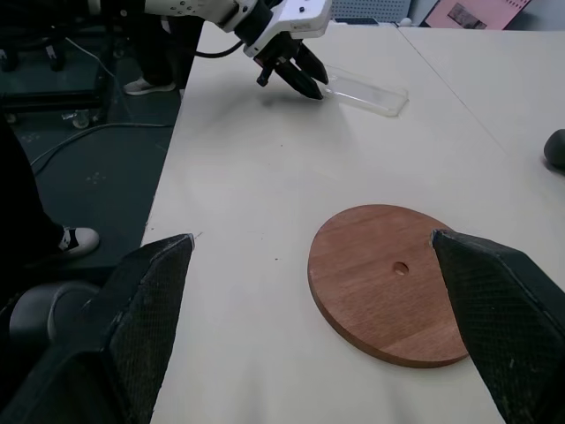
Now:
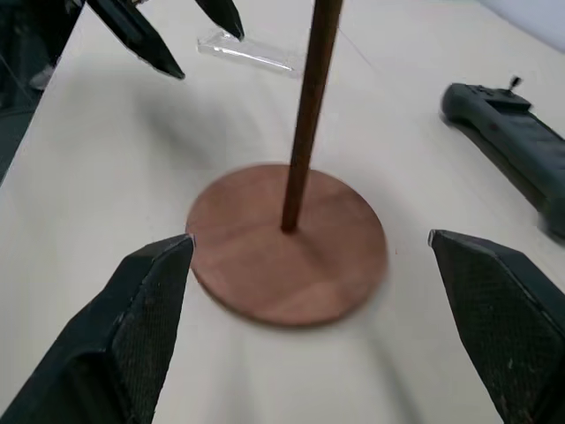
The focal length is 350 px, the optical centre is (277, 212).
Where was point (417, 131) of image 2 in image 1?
[517, 176]
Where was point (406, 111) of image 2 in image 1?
[505, 155]
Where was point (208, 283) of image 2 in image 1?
[336, 314]
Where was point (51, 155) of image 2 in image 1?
[190, 184]
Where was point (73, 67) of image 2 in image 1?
[198, 104]
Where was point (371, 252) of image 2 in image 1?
hidden
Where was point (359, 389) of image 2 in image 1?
out of view
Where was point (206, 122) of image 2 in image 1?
[316, 160]
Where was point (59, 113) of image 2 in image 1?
[191, 146]
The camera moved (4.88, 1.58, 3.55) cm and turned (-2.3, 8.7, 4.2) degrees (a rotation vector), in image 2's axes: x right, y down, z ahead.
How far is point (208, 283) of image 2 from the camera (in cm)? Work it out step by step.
In image 1: (336, 314)
Lens distortion: small
Corrected for the turn = (336, 314) rotated by (2.3, -8.7, -4.2) degrees = (289, 295)
Disparity in x = 289 - 208 = 81 px
Pixels from centre = 289 - 277 = 12 px
Depth = (focal length × move right - pixels from centre × move ahead) / disparity = (350 × 4.88 - 12 × 3.55) / 81 = (1708 - 42.6) / 81 = 1665.4 / 81 = 20.6 cm
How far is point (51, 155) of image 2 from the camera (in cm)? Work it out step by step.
In image 1: (190, 184)
Lens distortion: small
Corrected for the turn = (190, 184) rotated by (2.3, -8.7, -4.2) degrees = (128, 177)
Disparity in x = 128 - 51 = 77 px
Pixels from centre = 128 - 277 = -149 px
Depth = (focal length × move right - pixels from centre × move ahead) / disparity = (350 × 4.88 - (-149) × 3.55) / 77 = (1708 - (-528.95)) / 77 = 2236.95 / 77 = 29.1 cm
